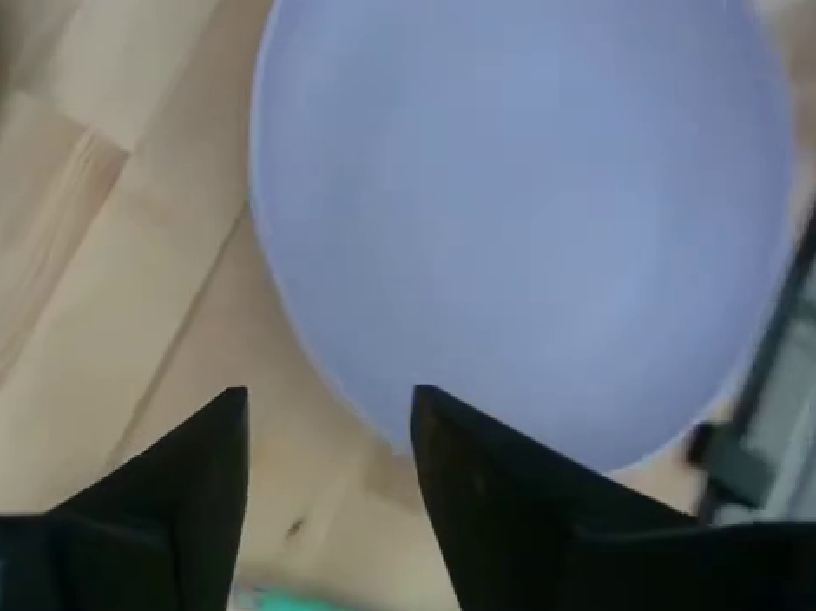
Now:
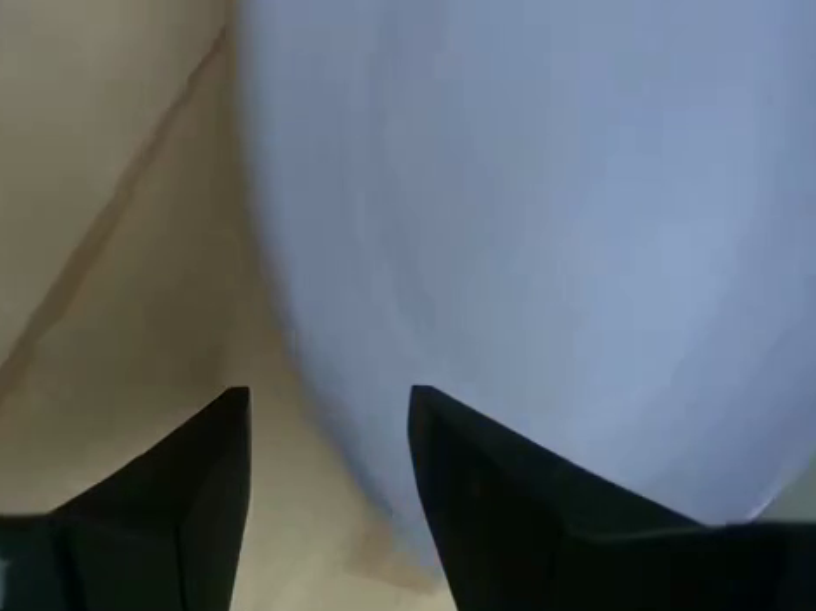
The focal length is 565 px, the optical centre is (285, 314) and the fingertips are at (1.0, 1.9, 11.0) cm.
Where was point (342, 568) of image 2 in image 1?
[361, 487]
